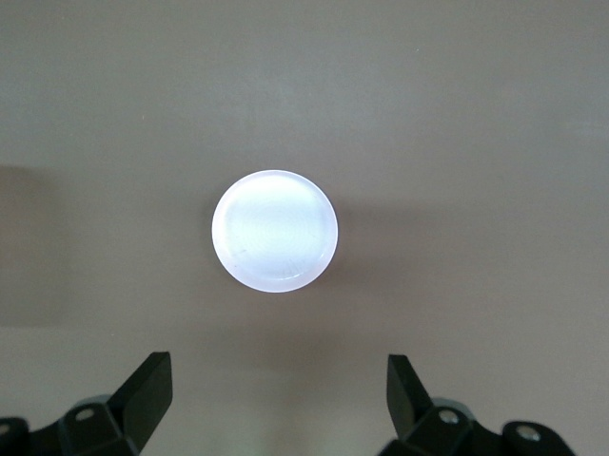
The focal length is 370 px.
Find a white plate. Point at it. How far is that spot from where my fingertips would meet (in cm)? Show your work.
Where the fingertips would meet: pixel (282, 363), depth ~ 16.4 cm
White plate: pixel (273, 225), depth ~ 55.5 cm
Forward = object depth - fingertip depth = 55.5 - 16.4 = 39.1 cm
Right of the fingertips ~ -3.9 cm
Down from the fingertips ~ -6.6 cm
Total distance = sqrt(forward**2 + right**2 + down**2) = sqrt(39.1**2 + (-3.9)**2 + (-6.6)**2) = 39.8 cm
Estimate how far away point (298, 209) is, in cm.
54.9
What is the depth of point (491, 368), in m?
0.60
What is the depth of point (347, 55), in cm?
51.1
